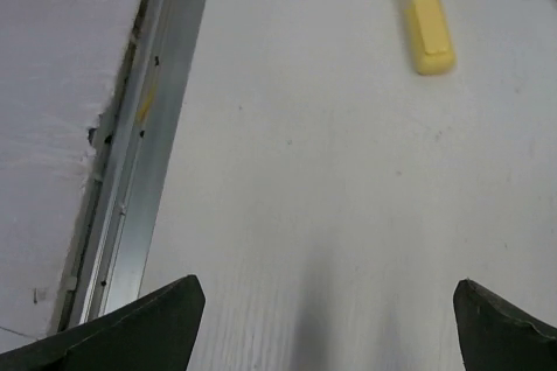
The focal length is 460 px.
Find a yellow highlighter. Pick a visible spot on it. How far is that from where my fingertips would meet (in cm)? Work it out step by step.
Where the fingertips would meet: pixel (326, 291), depth ~ 14.9 cm
Yellow highlighter: pixel (432, 51), depth ~ 26.3 cm
Ahead = object depth - fingertip depth = 26.3 - 14.9 = 11.4 cm
Right of the fingertips ~ 5.6 cm
Down from the fingertips ~ -12.5 cm
Straight-line distance = sqrt(ahead**2 + right**2 + down**2) = sqrt(11.4**2 + 5.6**2 + (-12.5)**2) = 17.8 cm
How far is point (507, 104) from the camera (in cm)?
27.1
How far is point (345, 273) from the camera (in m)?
0.248
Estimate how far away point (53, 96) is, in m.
0.276
